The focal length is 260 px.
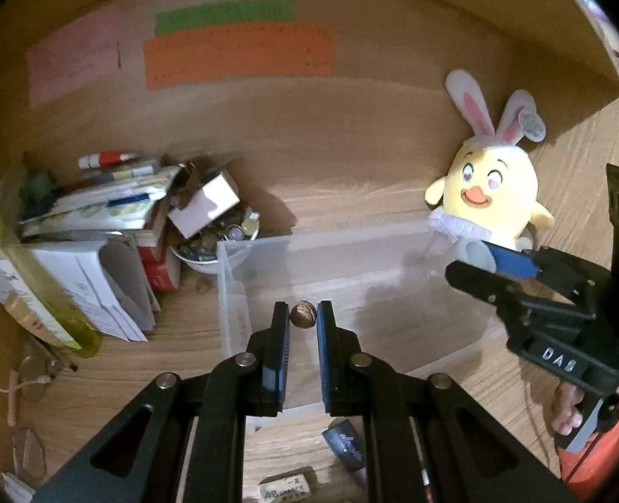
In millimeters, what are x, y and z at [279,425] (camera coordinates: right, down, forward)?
(-26, 153, 189)

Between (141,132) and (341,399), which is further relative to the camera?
(141,132)

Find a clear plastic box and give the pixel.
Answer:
(262, 242)

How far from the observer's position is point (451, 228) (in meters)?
0.310

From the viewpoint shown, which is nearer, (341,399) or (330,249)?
(341,399)

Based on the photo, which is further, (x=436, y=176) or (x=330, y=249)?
(x=436, y=176)

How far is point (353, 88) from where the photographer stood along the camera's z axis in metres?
0.262

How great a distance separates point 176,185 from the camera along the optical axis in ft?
0.757

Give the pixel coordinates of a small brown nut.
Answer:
[303,314]

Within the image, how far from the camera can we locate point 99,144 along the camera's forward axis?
216 millimetres

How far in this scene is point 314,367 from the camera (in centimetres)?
23.3

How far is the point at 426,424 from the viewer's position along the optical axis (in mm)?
59

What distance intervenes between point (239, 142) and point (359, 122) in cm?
15.2

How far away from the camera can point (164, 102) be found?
217mm

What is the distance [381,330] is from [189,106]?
323 mm

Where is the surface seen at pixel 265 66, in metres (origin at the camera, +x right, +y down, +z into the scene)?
(-0.046, -0.197, 0.224)

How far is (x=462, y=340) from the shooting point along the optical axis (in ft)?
0.830

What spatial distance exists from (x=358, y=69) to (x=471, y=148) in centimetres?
19.0

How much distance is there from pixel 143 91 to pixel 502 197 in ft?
1.468
